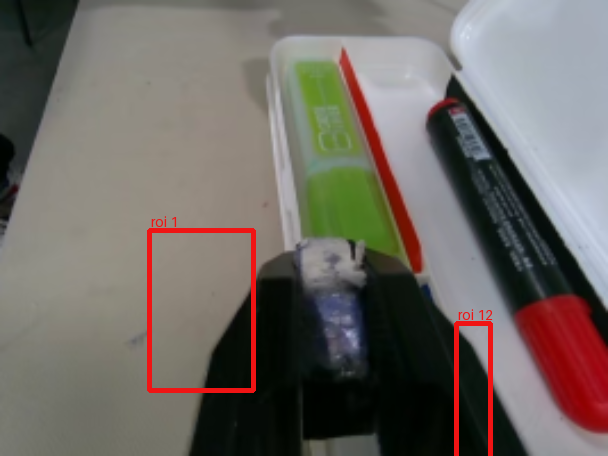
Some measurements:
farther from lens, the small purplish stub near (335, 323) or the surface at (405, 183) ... the surface at (405, 183)
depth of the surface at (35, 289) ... 12.5 cm
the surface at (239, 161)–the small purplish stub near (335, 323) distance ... 11.0 cm
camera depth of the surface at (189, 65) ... 21.1 cm
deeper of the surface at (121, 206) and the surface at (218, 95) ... the surface at (218, 95)
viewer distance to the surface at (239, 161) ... 16.8 cm
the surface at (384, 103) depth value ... 19.3 cm
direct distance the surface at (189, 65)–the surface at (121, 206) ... 10.2 cm
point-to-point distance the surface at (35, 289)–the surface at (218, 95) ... 12.2 cm
